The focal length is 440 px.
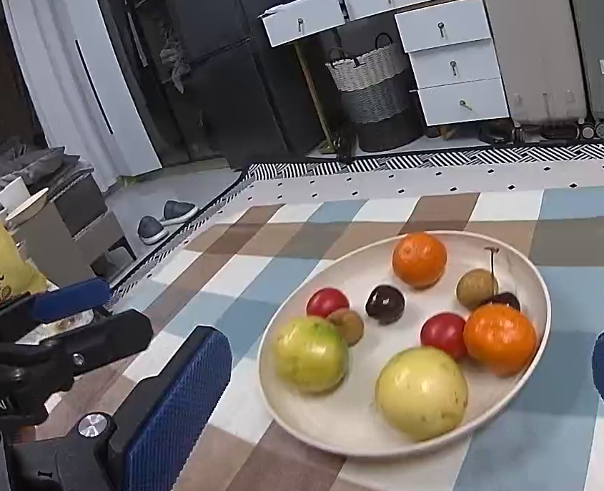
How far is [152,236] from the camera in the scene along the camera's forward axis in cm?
202.5

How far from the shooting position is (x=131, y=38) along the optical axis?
8.160 ft

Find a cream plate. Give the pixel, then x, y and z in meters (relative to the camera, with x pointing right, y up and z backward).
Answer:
(320, 429), at (0.007, -0.112, -0.253)

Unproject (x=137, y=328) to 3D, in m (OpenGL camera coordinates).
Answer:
(-0.076, -0.037, -0.187)

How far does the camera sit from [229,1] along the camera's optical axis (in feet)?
5.92

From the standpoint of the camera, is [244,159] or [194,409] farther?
[244,159]

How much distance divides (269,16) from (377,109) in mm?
631

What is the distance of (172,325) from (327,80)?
1837 mm

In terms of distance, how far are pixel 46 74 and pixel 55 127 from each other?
433mm

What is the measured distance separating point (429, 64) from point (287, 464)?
5.132 feet

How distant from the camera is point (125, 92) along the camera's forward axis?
281.2 cm

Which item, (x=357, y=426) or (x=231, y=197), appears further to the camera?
(x=231, y=197)

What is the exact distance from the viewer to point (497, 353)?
21.3cm

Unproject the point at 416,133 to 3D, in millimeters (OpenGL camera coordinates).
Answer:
(485, 484, -1806)

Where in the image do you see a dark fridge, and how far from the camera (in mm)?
[227,17], 1873 mm

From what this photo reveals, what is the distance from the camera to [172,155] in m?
2.95

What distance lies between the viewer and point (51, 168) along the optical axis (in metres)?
1.61

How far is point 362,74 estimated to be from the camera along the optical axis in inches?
65.97

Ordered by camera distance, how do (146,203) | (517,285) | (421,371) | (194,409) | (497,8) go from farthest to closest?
(146,203) → (497,8) → (517,285) → (421,371) → (194,409)
